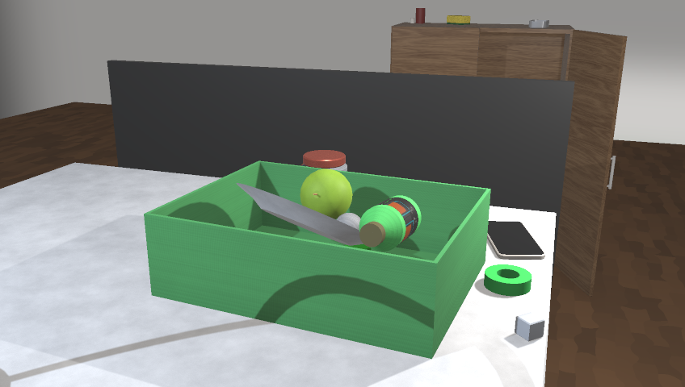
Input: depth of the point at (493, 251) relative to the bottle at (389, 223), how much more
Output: 23.8 centimeters behind.
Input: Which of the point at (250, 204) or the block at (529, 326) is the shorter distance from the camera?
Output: The nearer one is the block at (529, 326).
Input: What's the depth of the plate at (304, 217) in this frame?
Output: I'd say 86.4 centimeters.
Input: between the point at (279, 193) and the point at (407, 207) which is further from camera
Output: It's the point at (279, 193).
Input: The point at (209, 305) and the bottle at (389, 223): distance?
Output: Estimated: 26.5 centimeters.
